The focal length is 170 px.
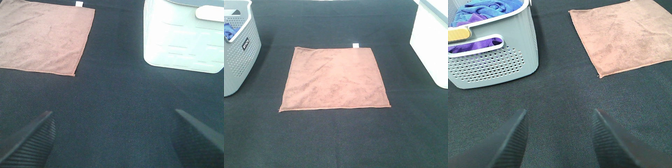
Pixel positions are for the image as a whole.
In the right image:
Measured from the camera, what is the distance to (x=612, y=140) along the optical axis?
84mm

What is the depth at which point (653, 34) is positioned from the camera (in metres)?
0.545

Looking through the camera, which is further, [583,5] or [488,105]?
[583,5]

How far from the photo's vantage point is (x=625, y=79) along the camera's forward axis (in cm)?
44.2

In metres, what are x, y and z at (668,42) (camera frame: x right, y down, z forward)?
(0.322, -0.100, 0.516)

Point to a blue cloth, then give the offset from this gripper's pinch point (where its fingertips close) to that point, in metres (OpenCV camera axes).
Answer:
(486, 8), offset (-0.223, -0.240, 0.417)

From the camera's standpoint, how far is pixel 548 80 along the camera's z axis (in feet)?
1.510

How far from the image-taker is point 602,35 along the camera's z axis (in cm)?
56.4

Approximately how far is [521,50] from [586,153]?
0.261 meters

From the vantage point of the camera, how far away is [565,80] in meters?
0.457

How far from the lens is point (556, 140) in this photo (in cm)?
35.7

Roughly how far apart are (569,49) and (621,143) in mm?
468

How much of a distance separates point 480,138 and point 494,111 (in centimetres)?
6.4

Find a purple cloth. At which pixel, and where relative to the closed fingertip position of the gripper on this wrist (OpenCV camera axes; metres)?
(474,45), offset (-0.181, -0.098, 0.251)

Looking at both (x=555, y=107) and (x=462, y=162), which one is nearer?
(x=462, y=162)

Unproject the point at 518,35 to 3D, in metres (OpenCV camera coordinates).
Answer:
(-0.086, -0.087, 0.370)

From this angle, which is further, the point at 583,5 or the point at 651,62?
the point at 583,5

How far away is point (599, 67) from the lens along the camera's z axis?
18.72 inches

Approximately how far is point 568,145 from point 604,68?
225 mm
